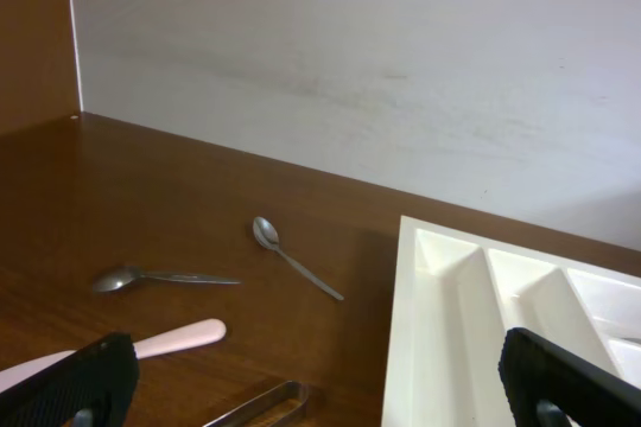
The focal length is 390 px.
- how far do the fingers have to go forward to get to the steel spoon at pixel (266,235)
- 12.3 in from the fingertips.
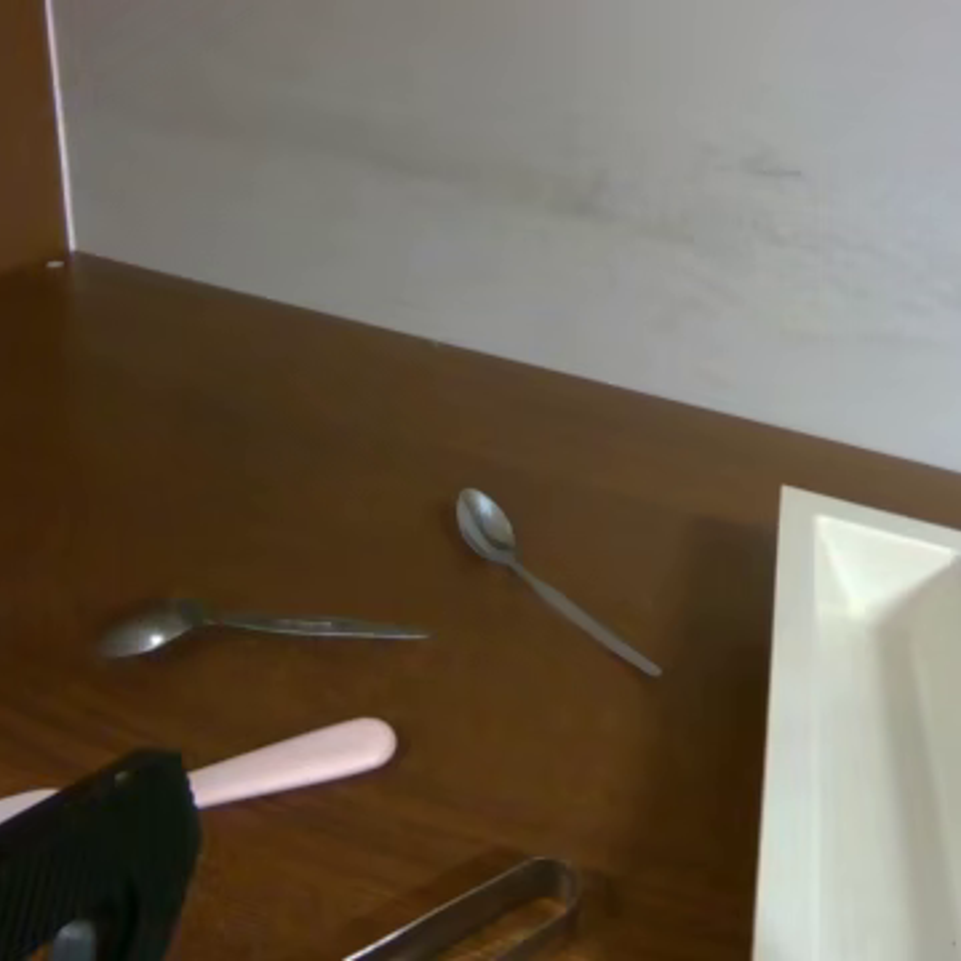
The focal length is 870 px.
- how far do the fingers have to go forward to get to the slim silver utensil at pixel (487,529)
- 12.3 in from the fingertips.
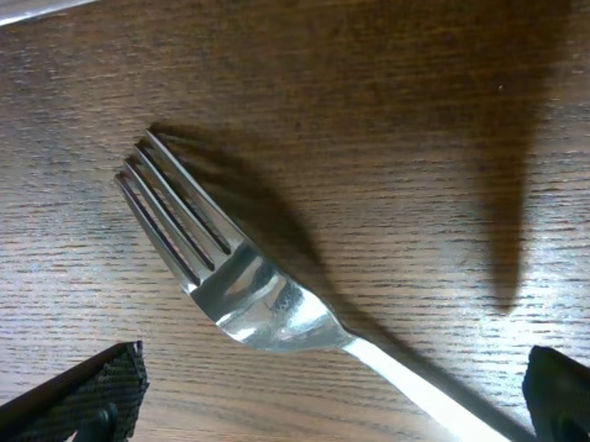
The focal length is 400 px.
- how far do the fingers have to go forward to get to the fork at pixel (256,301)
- 0.6 in from the fingertips.
